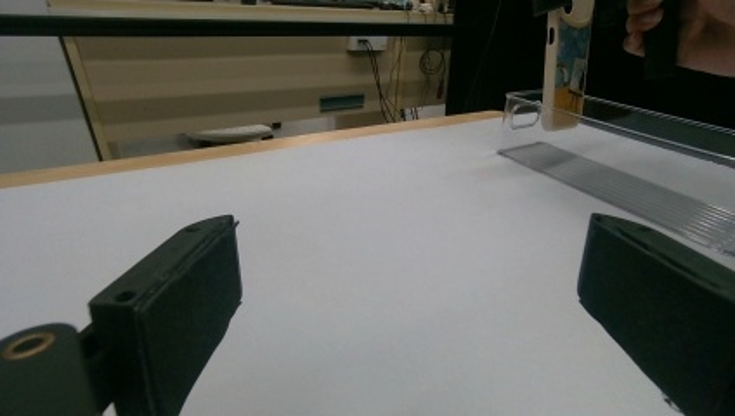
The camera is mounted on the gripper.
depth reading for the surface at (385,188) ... 0.376 m
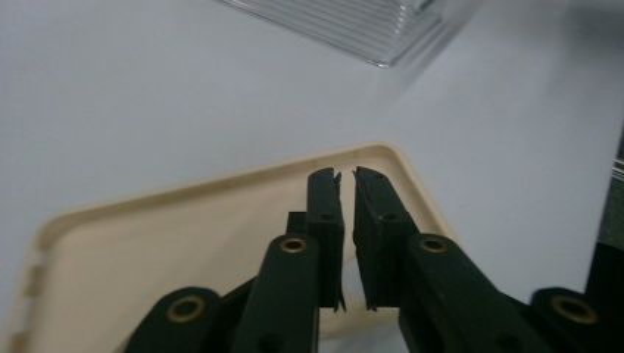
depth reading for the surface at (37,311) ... 0.121 m
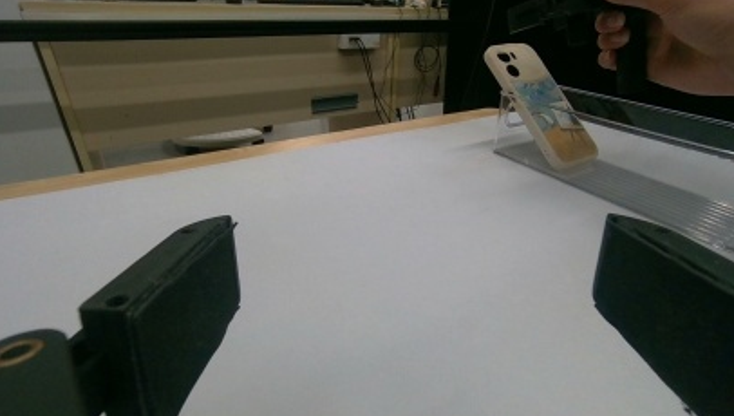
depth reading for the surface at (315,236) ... 0.305 m
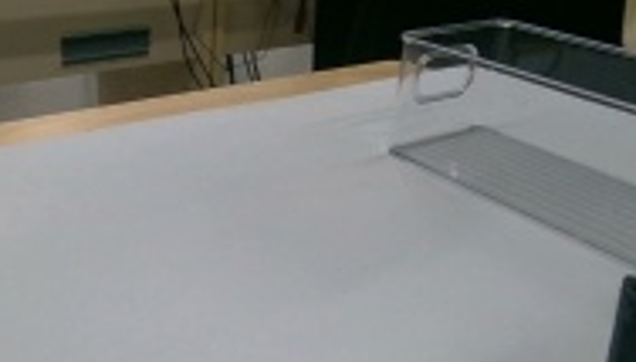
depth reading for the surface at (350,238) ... 0.372 m
